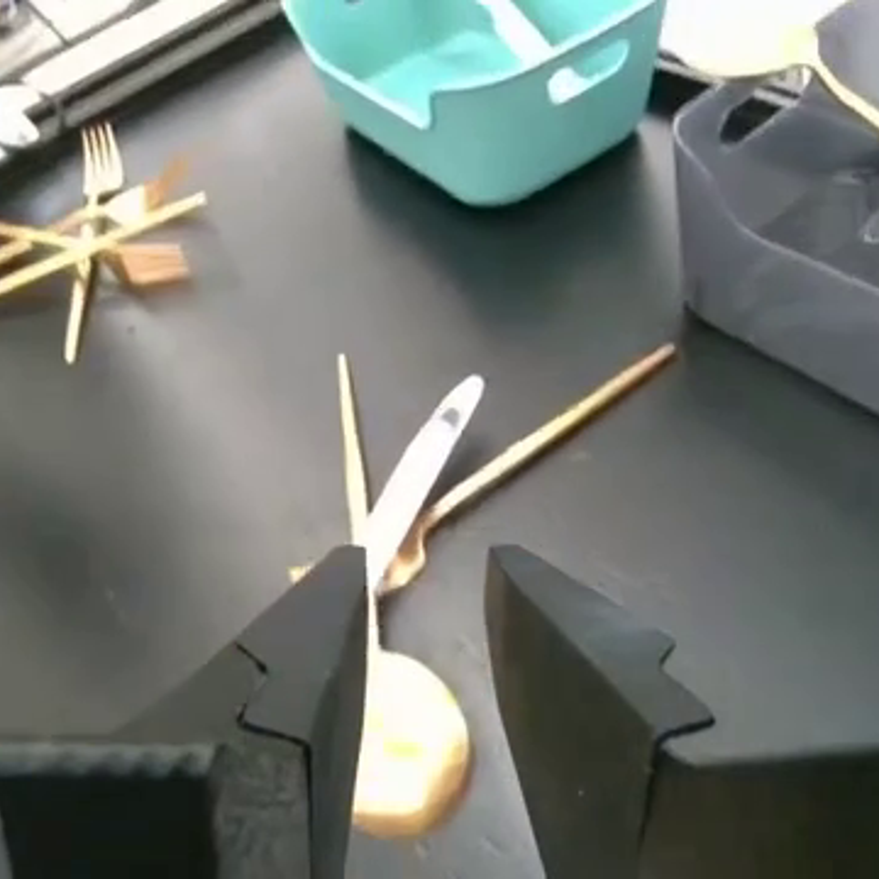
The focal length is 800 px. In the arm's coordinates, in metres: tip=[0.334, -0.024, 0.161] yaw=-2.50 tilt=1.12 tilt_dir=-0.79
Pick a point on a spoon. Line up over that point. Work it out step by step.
Spoon: pixel (743, 57)
Spot straight below the gripper: (559, 875)
Gap right in the picture ≈ 0.124 m
Gap up in the picture ≈ 0.265 m
Picture right, in the arm's axes = (cos(yaw), sin(yaw)) = (cos(-2.50), sin(-2.50)) = (-0.801, -0.598)
Picture up, in the arm's axes = (-sin(yaw), cos(yaw)) = (0.598, -0.801)
Move = gap right × picture right + gap up × picture up = 0.124 × (-0.801, -0.598) + 0.265 × (0.598, -0.801) = (0.059, -0.286) m
Goal = tip + move = (0.334, -0.024) + (0.059, -0.286) = (0.393, -0.310) m
Length of the move = √(0.059² + (-0.286)²) = 0.292 m
Lined up before the move (within 0.02 m)? 0.292 ≥ 0.02, so no
